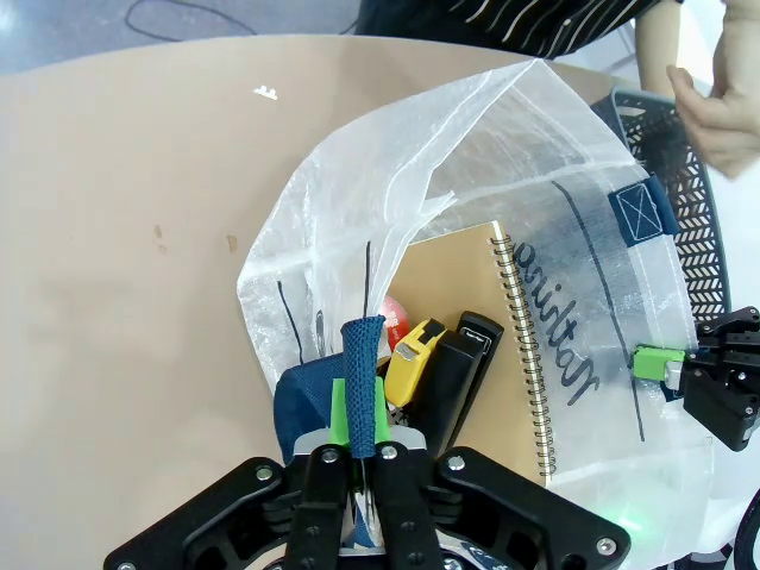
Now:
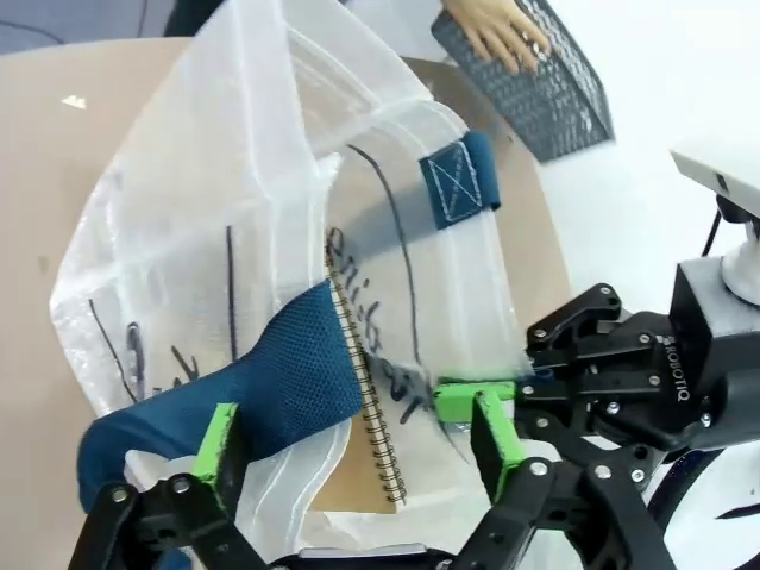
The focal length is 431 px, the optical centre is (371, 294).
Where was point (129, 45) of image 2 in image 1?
[318, 41]
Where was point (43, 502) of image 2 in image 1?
[200, 459]
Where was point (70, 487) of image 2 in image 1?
[231, 448]
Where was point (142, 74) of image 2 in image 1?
[332, 70]
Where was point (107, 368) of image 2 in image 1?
[287, 345]
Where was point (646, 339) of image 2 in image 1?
out of view
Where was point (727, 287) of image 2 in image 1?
out of view
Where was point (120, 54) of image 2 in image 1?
[310, 48]
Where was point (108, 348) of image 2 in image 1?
[291, 326]
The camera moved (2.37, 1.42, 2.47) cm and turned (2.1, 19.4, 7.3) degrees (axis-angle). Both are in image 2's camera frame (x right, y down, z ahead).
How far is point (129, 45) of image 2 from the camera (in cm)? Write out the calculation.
Same point in image 1: (318, 41)
Lens distortion: too large to triangulate
Depth by eye ≈ 31.1 cm
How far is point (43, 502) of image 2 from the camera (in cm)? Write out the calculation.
Same point in image 1: (200, 459)
Lens distortion: too large to triangulate
Depth by eye ≈ 21.6 cm
